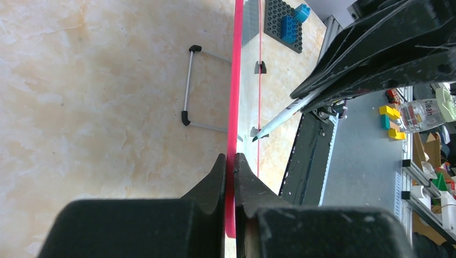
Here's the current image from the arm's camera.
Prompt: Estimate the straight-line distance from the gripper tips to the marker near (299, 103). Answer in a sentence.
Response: From the fingertips, the distance to the marker near (299, 103) comes to 100 mm.

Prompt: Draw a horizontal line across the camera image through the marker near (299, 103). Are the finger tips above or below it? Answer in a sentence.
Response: The finger tips appear below the marker near (299, 103) in the camera image.

